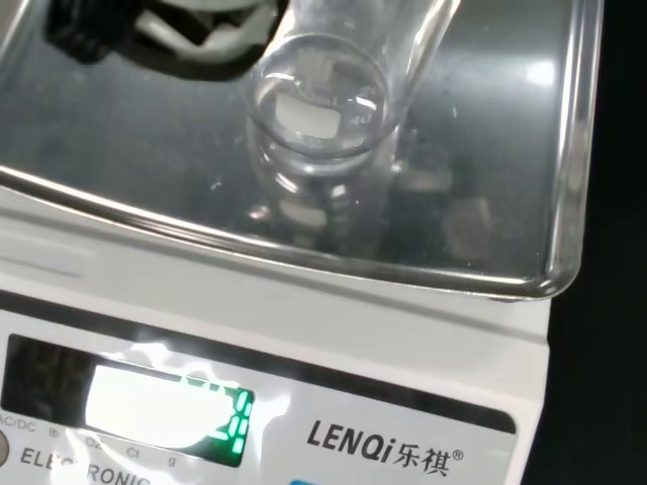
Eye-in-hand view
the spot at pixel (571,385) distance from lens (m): 0.23
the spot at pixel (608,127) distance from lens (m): 0.27
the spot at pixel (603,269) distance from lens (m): 0.25
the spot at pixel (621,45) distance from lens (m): 0.28
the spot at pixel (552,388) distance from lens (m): 0.23
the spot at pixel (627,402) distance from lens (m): 0.23
